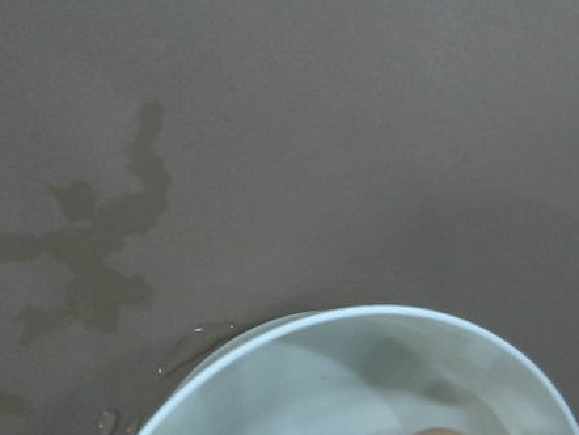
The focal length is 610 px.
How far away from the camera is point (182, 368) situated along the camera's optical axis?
17.2 cm

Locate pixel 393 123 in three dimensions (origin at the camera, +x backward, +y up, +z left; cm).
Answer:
(-17.9, 2.8, -3.1)

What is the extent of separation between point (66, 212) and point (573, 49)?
0.528 ft

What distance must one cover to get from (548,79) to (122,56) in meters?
0.129

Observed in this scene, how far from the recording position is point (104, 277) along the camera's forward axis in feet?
0.542

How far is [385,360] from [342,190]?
0.052 metres

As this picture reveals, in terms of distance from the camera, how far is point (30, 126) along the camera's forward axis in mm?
158

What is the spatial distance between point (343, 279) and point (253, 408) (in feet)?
0.144

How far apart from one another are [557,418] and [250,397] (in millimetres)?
102

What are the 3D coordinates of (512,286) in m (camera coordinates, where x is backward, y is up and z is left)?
(-0.192, -0.022, -0.072)

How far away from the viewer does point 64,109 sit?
0.160 m

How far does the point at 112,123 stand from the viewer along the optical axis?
0.533 feet

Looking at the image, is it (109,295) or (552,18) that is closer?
(109,295)

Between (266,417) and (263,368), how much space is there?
0.014 m

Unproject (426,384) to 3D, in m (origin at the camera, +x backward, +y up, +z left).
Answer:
(-0.184, -0.050, -0.041)

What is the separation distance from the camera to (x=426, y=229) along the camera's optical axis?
0.184 m

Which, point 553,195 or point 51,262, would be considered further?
point 553,195

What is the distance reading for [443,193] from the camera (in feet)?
0.605

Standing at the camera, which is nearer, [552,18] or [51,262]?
[51,262]

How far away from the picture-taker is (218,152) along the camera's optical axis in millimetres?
169

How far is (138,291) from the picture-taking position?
0.167 metres
